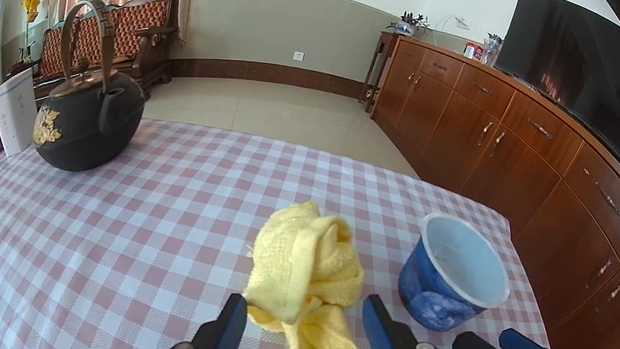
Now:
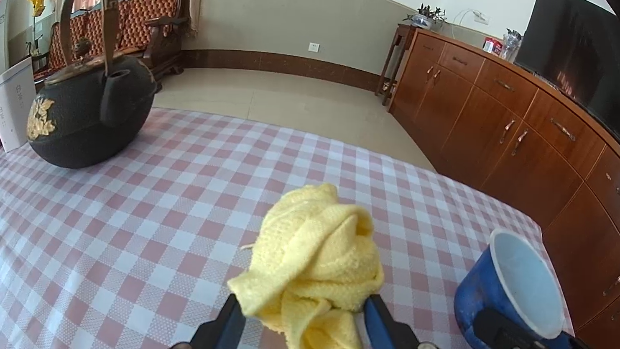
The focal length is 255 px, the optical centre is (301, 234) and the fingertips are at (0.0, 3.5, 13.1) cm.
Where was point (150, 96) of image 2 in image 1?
[140, 109]
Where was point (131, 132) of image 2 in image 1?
[123, 141]
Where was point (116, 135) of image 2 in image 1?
[110, 142]
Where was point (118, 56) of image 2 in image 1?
[113, 74]
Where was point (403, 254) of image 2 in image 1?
[382, 246]
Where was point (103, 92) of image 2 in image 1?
[101, 107]
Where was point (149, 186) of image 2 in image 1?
[140, 185]
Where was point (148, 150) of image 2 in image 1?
[138, 156]
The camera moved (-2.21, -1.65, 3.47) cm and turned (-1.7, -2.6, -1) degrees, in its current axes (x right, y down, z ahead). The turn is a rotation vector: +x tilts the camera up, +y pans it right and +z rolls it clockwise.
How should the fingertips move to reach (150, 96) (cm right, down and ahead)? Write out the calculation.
Match in image 1: (140, 109)
Lens distortion: too large to triangulate
Depth ≈ 18.6 cm
Right of the camera ≈ -14.5 cm
Down from the camera ≈ -13.2 cm
From the fingertips = (right, down, depth) - fingertips = (-14.5, -13.2, 18.6) - (0.0, 3.5, 13.1) = (-14.5, -16.7, 5.5) cm
Between the fingers? no
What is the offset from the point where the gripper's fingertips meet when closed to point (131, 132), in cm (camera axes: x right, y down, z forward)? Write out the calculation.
Match in image 1: (123, 141)
Lens distortion: too large to triangulate
Depth ≈ 18.7 cm
Right of the camera ≈ -16.0 cm
Down from the camera ≈ -9.6 cm
From the fingertips = (right, down, depth) - fingertips = (-16.0, -9.6, 18.7) - (0.0, 3.5, 13.1) = (-16.0, -13.1, 5.6) cm
Between the fingers? no
